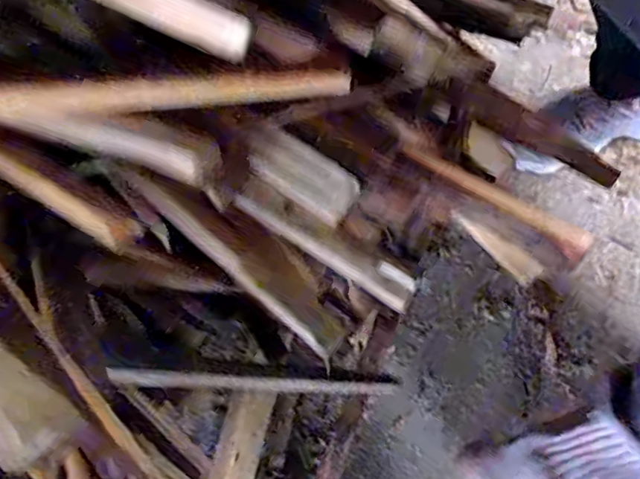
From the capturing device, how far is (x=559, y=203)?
675 mm

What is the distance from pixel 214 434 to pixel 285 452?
0.072 metres

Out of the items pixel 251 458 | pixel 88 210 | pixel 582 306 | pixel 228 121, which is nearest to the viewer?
pixel 88 210

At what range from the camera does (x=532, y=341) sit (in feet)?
1.969

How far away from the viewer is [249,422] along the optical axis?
563 millimetres

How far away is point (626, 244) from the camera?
64.2 centimetres

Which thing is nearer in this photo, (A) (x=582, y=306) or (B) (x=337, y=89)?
(B) (x=337, y=89)

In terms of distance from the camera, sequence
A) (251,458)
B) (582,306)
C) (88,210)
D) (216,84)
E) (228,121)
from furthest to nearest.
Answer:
(582,306) → (251,458) → (228,121) → (216,84) → (88,210)

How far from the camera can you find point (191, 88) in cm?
24.1

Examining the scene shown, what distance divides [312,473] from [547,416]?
9.49 inches

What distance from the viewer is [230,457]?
0.550m

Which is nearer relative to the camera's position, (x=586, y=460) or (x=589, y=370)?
(x=586, y=460)

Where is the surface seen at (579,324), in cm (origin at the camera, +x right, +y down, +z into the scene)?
(27.9, 9.2, 60.8)

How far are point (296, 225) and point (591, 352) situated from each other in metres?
0.453

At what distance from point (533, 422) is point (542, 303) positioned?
0.416ft

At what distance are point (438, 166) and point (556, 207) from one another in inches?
15.05

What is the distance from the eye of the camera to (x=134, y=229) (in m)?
0.223

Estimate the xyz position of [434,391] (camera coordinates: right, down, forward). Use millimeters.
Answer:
(120, 159, 589)

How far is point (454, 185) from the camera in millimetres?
354

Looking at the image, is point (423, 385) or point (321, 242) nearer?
point (321, 242)

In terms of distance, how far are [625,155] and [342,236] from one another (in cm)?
54.8

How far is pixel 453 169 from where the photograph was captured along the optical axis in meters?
0.353

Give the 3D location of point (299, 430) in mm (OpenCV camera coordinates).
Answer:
(-20, 191, 566)
